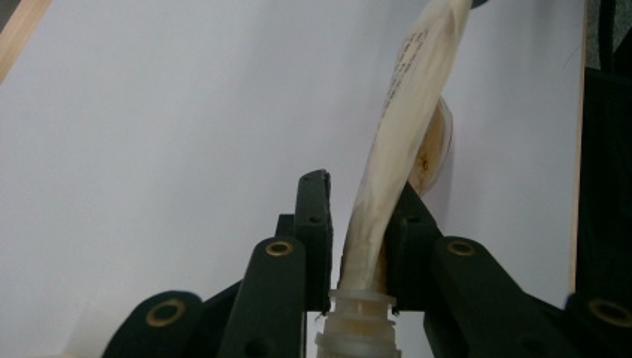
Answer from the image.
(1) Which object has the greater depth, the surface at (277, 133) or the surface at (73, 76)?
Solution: The surface at (73, 76).
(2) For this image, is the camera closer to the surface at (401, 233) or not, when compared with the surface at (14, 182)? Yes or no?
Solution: Yes.
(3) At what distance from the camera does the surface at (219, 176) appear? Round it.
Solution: 24 cm.
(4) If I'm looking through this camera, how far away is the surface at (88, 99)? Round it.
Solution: 29 cm.
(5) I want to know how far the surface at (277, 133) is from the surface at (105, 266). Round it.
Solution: 16 cm.
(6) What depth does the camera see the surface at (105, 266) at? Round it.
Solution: 23 cm.
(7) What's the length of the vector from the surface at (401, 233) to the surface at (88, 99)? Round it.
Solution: 32 cm.
